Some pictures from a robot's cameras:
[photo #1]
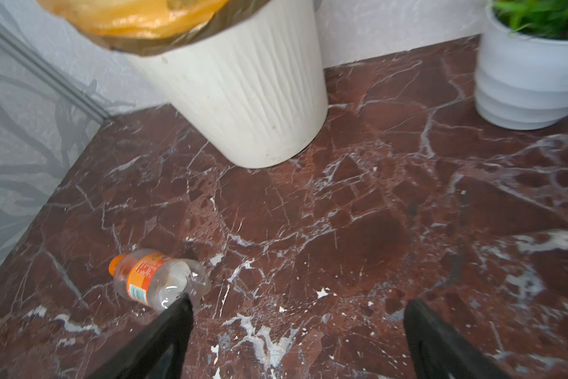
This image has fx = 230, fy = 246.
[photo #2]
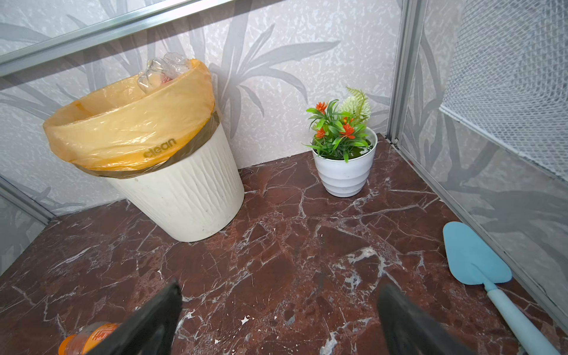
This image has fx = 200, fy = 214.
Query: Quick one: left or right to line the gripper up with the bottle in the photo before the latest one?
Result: Left.
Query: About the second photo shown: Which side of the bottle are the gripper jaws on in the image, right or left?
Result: Right.
